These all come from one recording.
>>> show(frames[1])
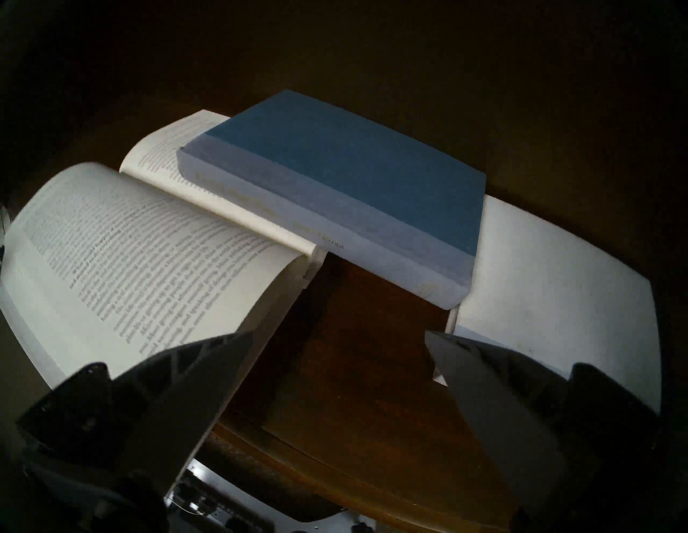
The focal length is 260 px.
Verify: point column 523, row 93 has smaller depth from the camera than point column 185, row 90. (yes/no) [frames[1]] yes
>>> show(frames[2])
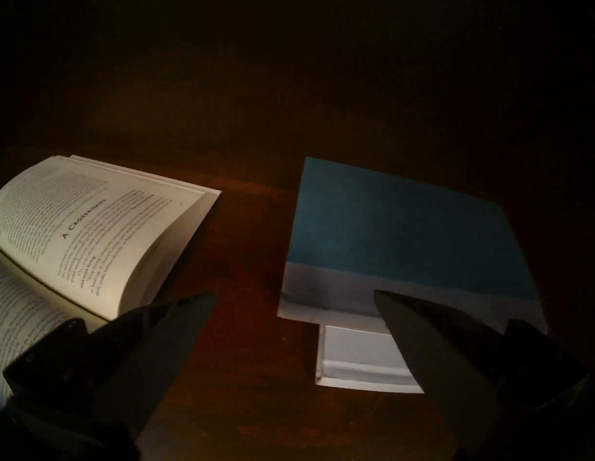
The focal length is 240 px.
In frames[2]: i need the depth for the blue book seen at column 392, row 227 approx. 20.2 cm
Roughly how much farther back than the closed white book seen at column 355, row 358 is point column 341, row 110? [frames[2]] approx. 4.5 cm
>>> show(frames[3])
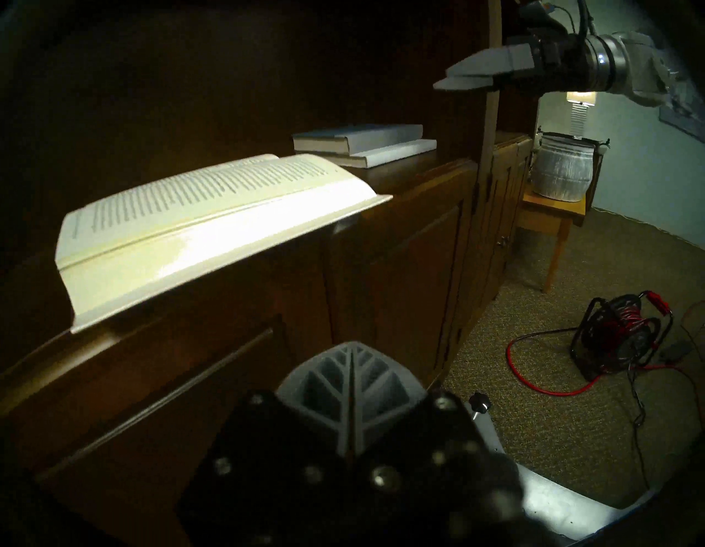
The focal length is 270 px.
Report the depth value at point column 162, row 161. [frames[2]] approx. 27.3 cm
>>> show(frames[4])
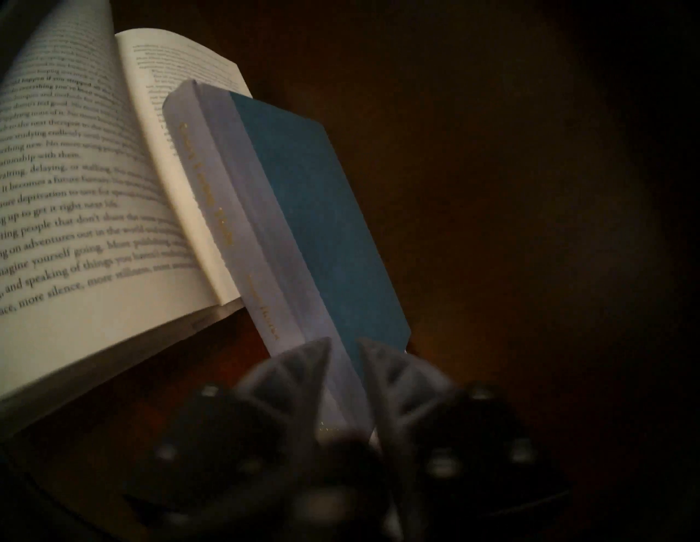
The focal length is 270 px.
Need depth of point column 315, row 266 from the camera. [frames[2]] approx. 16.9 cm
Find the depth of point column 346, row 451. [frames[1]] approx. 14.9 cm
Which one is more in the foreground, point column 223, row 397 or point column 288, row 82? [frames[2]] point column 223, row 397
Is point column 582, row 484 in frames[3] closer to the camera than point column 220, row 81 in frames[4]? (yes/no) no
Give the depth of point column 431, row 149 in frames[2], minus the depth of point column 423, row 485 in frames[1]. 8.1 cm
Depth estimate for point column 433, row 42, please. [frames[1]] approx. 19.0 cm
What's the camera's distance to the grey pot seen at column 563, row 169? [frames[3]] approx. 103.4 cm
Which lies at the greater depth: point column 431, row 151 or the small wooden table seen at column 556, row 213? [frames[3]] the small wooden table seen at column 556, row 213
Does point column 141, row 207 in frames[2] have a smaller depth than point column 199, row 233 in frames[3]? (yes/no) no
